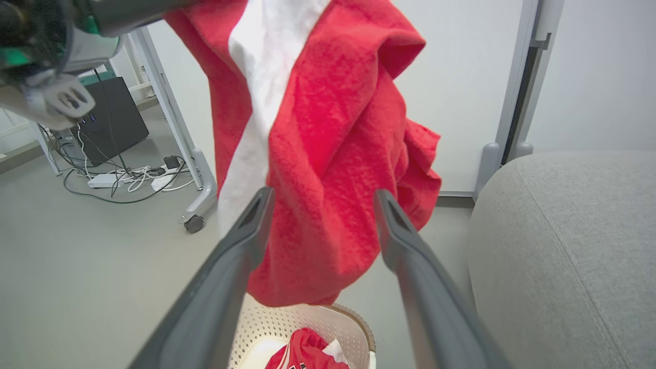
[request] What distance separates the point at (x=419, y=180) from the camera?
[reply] Looks like 0.169 m.
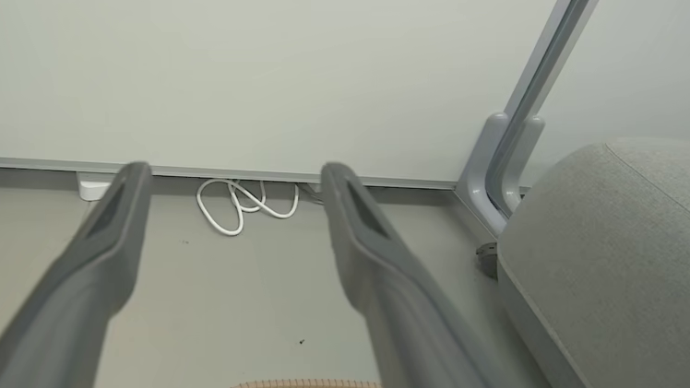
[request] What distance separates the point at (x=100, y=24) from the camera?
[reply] Looks like 0.581 m.
